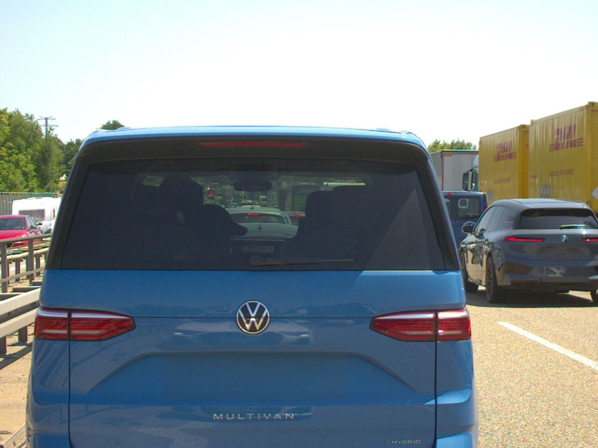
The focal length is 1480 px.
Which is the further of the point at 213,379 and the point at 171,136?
the point at 171,136

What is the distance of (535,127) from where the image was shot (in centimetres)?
4457

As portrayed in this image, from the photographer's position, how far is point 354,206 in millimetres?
5816

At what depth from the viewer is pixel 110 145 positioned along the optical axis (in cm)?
567

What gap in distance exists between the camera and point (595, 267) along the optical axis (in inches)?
901

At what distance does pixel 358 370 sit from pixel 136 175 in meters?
1.13

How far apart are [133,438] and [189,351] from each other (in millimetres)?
388

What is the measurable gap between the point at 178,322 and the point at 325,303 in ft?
1.84

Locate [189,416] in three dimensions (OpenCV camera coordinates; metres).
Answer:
(-0.42, 0.73, 5.63)

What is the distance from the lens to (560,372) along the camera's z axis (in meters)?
14.2

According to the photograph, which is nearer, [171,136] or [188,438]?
[188,438]

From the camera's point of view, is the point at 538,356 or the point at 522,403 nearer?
the point at 522,403

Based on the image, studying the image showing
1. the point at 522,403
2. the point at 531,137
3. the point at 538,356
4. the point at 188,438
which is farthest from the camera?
the point at 531,137

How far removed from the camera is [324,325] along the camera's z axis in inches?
221

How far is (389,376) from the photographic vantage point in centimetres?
568

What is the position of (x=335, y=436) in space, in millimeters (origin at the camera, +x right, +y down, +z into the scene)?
(140, 804, 5644)

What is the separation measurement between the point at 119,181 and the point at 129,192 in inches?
5.7

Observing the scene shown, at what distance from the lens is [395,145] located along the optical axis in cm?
582

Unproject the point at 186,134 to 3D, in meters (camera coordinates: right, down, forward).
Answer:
(-0.45, -0.36, 5.95)

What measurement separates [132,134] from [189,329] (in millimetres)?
861

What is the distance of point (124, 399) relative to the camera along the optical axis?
18.5ft

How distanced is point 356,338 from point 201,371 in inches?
23.8

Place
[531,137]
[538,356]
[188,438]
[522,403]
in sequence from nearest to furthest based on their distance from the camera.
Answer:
[188,438] < [522,403] < [538,356] < [531,137]
